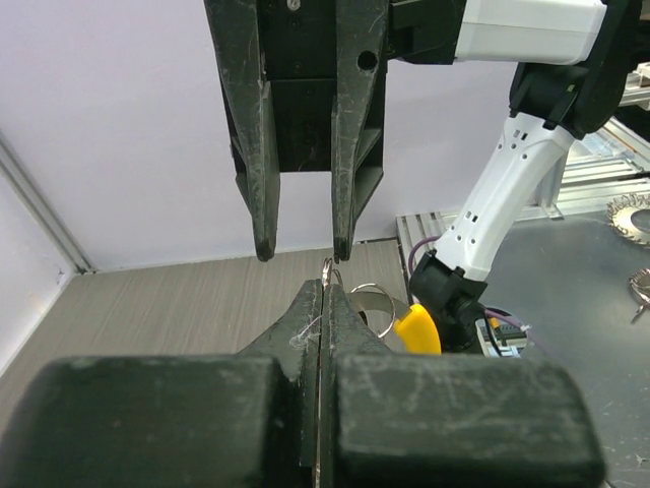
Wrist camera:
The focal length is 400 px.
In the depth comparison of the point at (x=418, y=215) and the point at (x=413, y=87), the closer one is the point at (x=413, y=87).
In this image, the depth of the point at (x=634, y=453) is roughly 43.1 cm.
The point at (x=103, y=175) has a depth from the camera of 76.9 cm.
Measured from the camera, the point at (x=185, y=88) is 66.5 cm away.
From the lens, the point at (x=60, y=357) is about 68.4 cm away.
